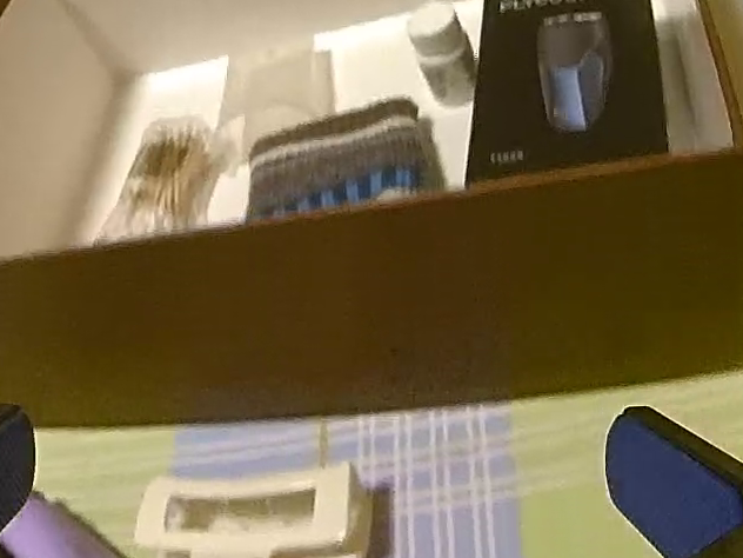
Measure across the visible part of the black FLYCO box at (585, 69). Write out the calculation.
Actual span ≈ 7.7 cm
Edges: (476, 88), (657, 57)
Apparent span = √((657 − 476)² + (88 − 57)²) = 184 px
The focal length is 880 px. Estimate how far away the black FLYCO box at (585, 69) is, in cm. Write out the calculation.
Depth = focal length × actual span / apparent span = 880 × 7.7 / 184 = 36.8 cm
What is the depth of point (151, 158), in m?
0.448
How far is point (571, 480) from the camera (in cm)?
28.8
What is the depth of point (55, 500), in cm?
36.7
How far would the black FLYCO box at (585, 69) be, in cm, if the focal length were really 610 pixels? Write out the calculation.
Depth = focal length × actual span / apparent span = 610 × 7.7 / 184 = 25.5 cm
